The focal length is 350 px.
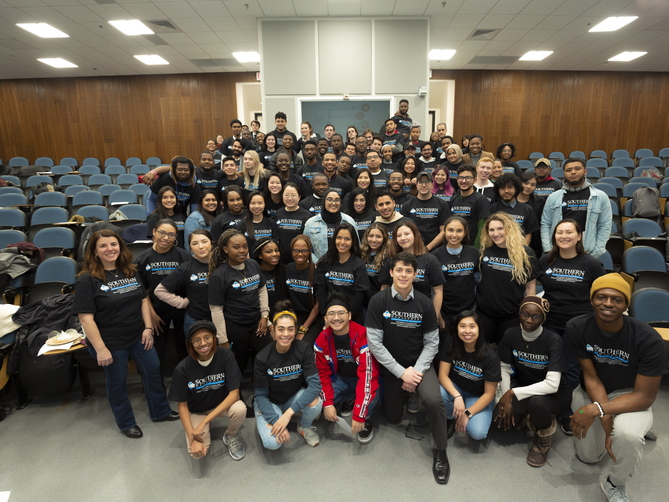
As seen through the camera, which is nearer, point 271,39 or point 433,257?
point 433,257

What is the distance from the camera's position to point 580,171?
3.22 metres

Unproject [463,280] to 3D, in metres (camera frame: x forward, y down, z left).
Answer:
(2.75, 0.23, -1.04)

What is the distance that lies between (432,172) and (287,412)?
3.91 meters

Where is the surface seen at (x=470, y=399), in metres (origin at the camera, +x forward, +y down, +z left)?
(2.45, 1.06, -0.97)

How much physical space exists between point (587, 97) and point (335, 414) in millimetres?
13187

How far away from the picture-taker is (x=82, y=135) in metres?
11.8

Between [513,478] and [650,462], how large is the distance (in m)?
0.93

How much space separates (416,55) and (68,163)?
10681mm

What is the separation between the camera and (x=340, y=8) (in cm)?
652

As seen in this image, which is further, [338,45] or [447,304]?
[338,45]

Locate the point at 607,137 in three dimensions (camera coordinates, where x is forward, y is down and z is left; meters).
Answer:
(11.08, -3.75, -9.03)

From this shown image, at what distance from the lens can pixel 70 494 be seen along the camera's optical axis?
215cm

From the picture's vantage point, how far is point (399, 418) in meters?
2.61

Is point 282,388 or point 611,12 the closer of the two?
point 282,388

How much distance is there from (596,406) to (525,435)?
2.06 ft

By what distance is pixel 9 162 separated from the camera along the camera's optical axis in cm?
1076

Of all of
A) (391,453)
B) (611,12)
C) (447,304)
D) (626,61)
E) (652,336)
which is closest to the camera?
(652,336)

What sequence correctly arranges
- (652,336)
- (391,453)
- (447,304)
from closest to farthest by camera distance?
(652,336)
(391,453)
(447,304)

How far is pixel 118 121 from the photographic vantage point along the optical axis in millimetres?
11603

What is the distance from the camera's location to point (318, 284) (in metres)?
2.91

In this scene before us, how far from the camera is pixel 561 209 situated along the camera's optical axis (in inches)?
131

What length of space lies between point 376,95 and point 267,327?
6027 millimetres
